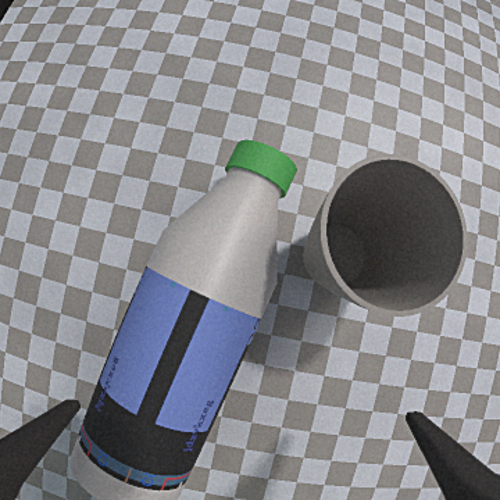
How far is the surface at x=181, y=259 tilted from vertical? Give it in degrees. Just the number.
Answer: 65
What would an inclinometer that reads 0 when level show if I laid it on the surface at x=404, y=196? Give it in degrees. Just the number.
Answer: 84
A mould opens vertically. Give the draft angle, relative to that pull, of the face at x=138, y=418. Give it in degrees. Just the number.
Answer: 86
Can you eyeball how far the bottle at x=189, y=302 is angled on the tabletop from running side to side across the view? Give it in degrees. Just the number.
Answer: 66
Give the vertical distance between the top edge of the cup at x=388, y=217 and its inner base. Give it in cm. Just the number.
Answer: 8
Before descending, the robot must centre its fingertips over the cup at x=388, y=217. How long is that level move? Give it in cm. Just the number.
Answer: 8
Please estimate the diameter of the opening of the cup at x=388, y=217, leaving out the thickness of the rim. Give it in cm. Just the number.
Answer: 5
